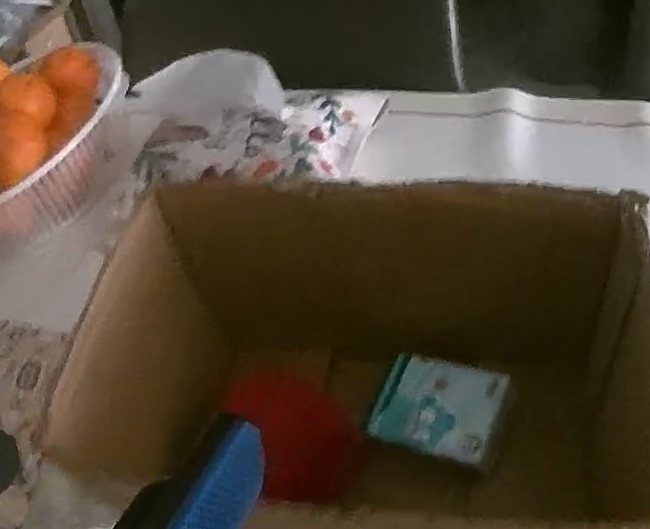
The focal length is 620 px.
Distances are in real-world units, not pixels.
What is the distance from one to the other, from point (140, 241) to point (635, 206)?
23.0 cm

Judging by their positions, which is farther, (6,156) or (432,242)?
(6,156)

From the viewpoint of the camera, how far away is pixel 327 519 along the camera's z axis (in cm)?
18.0

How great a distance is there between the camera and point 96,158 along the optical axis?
54.2 cm

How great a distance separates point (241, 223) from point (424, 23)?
1.070 feet

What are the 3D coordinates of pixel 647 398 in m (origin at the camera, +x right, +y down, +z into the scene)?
(0.119, 0.052, 0.205)

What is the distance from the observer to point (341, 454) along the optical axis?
0.975 ft

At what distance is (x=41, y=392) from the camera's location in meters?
0.430

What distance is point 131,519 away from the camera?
3.43 inches

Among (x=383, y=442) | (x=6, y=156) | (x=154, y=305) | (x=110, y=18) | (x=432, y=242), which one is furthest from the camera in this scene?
(x=110, y=18)

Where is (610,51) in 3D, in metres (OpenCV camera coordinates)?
(0.757, -0.588, 1.480)

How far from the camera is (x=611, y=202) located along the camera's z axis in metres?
0.242

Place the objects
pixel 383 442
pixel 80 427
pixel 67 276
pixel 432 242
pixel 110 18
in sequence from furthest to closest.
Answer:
pixel 110 18
pixel 67 276
pixel 383 442
pixel 432 242
pixel 80 427

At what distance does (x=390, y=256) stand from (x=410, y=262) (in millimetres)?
10

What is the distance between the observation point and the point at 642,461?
0.664 ft

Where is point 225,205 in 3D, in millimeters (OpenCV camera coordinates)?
(-49, -28, 301)

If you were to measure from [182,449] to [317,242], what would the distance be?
14.3cm

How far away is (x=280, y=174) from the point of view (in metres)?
0.445

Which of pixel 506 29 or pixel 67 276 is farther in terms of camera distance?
pixel 506 29

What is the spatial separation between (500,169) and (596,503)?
0.285 meters

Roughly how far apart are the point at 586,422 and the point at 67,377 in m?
0.268

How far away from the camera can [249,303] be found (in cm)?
35.8

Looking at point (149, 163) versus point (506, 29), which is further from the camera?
point (506, 29)
